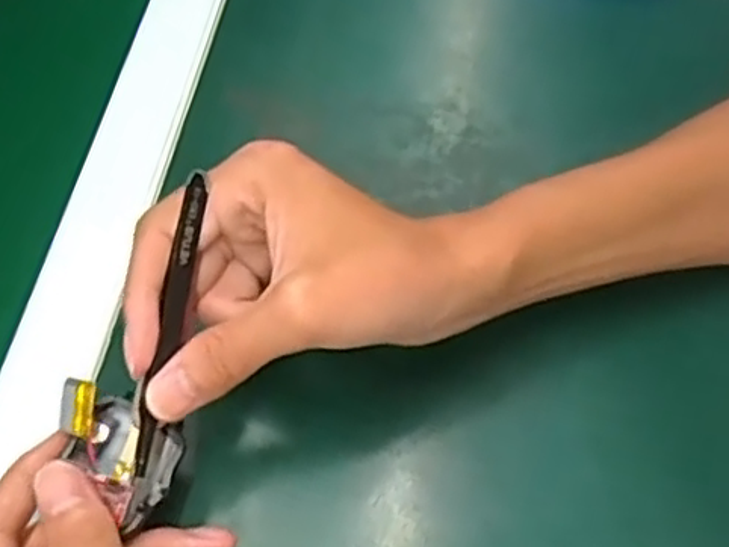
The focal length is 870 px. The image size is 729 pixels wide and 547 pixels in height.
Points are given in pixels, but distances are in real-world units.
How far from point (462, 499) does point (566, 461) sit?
4.6 centimetres

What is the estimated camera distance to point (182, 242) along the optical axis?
0.999 feet

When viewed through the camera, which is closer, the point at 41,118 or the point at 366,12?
the point at 366,12

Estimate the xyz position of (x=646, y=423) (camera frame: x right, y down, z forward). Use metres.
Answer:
(0.118, 0.063, 0.364)

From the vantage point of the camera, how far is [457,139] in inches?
17.22

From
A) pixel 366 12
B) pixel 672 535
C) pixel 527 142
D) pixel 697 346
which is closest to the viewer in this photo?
pixel 672 535

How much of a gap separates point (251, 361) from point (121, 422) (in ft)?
0.203

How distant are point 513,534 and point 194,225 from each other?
0.173 meters

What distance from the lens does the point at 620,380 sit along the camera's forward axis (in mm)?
372

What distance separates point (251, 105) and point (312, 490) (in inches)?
7.65

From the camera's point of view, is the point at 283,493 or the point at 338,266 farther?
the point at 283,493

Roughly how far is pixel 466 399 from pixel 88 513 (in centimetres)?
15.6

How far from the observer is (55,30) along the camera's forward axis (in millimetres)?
525

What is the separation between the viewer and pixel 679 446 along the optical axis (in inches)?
14.15

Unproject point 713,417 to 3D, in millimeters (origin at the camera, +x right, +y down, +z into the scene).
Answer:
(146, 60, 363)

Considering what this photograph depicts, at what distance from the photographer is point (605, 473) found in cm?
35.6

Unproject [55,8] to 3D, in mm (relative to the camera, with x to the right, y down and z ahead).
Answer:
(-182, -157, 513)

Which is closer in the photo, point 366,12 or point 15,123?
point 366,12

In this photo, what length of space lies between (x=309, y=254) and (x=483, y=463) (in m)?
0.120

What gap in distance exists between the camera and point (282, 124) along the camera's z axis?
433 millimetres

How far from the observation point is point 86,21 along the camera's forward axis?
517 mm

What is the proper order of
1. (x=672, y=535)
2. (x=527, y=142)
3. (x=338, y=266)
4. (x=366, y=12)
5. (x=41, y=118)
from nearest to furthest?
(x=338, y=266) < (x=672, y=535) < (x=527, y=142) < (x=366, y=12) < (x=41, y=118)

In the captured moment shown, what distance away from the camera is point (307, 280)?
0.959ft
